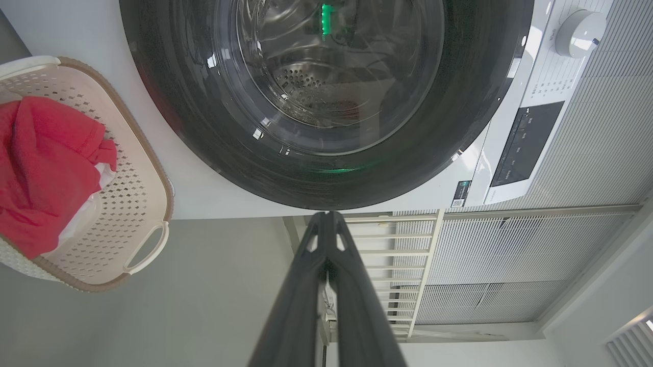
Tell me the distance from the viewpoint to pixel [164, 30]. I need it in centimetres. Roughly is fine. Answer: 30 centimetres
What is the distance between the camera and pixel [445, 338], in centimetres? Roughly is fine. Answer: 278 centimetres
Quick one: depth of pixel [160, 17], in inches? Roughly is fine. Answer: 12 inches
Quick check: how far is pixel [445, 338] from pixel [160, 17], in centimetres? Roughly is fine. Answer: 344 centimetres
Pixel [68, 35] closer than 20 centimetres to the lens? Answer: no
